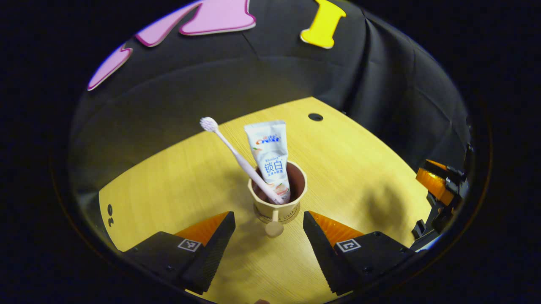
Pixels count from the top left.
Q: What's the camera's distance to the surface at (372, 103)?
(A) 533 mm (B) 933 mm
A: A
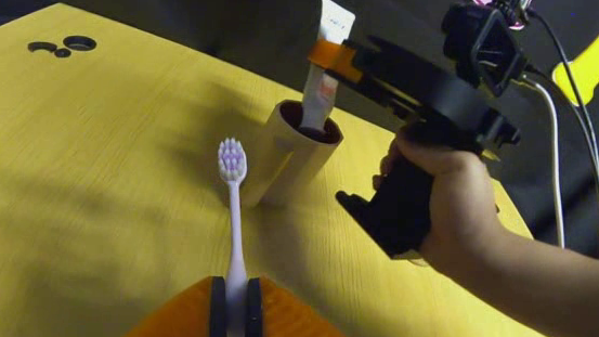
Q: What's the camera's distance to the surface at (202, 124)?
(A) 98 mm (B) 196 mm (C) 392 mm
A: C
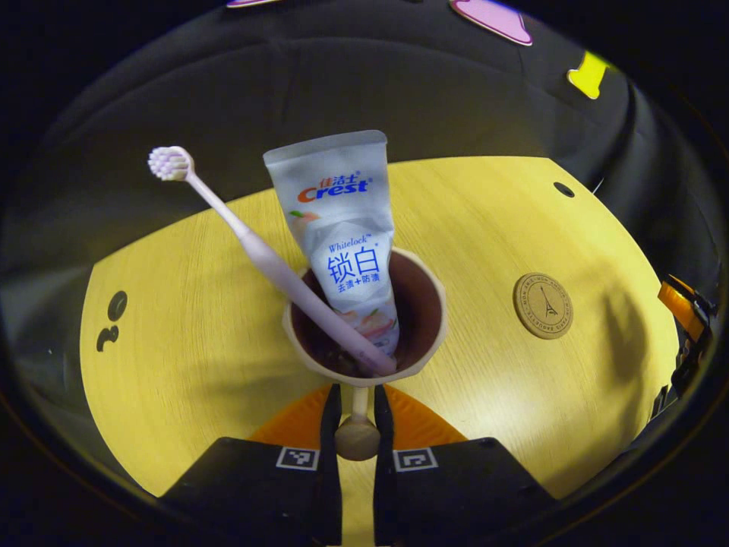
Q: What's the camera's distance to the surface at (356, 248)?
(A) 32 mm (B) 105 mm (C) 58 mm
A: B
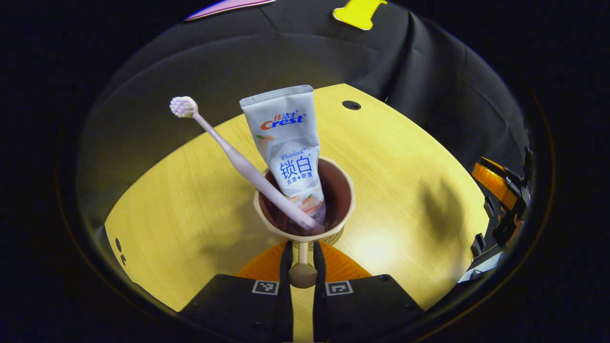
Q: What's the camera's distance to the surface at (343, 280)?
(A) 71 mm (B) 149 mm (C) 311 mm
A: A
